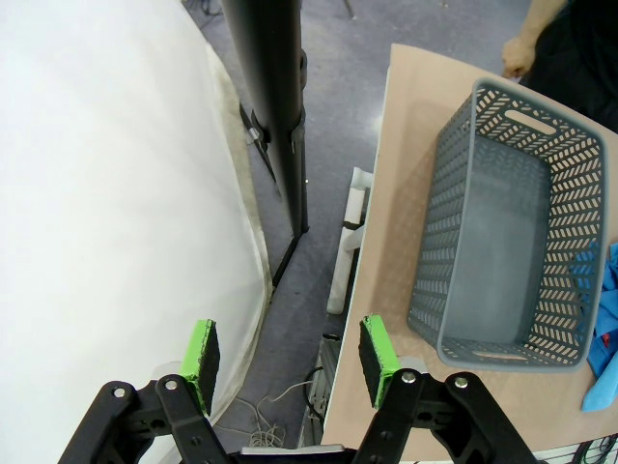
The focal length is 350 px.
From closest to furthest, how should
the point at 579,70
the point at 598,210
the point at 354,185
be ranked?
the point at 598,210
the point at 579,70
the point at 354,185

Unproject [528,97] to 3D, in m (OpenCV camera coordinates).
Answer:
(0.253, -0.157, 0.328)

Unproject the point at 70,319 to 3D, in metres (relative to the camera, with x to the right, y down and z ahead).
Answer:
(-0.222, 0.080, 0.265)

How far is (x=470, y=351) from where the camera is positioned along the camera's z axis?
1.171 feet

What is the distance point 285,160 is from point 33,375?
0.888ft

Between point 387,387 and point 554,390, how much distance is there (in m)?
0.535

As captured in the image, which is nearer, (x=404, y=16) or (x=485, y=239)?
(x=485, y=239)

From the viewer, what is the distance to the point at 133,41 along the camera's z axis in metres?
0.550

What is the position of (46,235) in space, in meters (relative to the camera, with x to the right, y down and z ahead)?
(-0.244, 0.002, 0.262)

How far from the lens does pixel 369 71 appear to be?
136.8 cm

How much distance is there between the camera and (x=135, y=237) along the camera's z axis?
0.427m

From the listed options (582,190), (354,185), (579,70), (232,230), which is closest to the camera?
(582,190)

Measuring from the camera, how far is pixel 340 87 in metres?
1.359

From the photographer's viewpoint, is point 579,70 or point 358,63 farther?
point 358,63

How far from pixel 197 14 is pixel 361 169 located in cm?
107.3

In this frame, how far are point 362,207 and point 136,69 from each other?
3.093 ft

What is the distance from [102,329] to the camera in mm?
311

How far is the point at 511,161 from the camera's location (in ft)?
1.462

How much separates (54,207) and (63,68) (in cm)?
18.3

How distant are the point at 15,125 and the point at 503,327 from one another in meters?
0.625

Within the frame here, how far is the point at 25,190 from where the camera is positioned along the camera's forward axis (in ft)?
0.790

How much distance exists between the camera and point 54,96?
295 mm
